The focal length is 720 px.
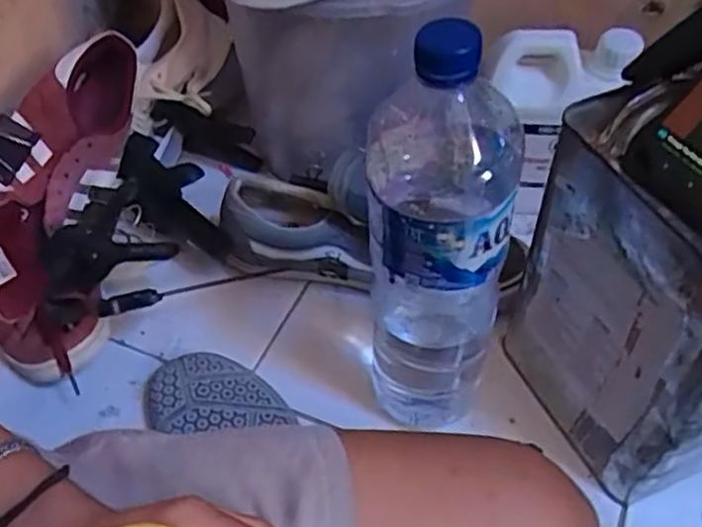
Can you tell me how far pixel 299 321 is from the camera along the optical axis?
2.039ft

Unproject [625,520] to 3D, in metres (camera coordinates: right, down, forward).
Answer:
(0.195, 0.183, 0.515)

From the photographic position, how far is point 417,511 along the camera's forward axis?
36.3 cm

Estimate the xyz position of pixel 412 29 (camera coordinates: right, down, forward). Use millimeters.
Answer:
(46, -178, 559)

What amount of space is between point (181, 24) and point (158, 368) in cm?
34.8

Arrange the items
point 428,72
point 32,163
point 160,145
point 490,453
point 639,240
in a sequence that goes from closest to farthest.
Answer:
1. point 428,72
2. point 490,453
3. point 639,240
4. point 32,163
5. point 160,145

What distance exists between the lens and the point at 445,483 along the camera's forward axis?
0.367m

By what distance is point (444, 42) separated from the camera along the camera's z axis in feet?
1.143

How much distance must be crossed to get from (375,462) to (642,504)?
0.242 meters

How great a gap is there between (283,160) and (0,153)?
0.897 ft

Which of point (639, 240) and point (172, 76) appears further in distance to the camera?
point (172, 76)

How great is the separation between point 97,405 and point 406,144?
0.332m

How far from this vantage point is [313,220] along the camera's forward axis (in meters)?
0.657

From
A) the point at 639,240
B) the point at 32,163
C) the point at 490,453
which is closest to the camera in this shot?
the point at 490,453

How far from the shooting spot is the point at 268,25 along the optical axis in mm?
606

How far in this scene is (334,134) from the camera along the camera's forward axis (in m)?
0.788

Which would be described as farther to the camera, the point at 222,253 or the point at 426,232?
the point at 222,253

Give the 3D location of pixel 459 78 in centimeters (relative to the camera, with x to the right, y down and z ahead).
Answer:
(5.2, -8.8, 35.1)

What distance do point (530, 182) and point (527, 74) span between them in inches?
3.92

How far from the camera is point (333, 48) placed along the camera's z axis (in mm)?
659

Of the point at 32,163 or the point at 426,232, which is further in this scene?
the point at 32,163

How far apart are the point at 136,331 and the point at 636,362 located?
15.78 inches

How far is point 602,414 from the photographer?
50.9 cm
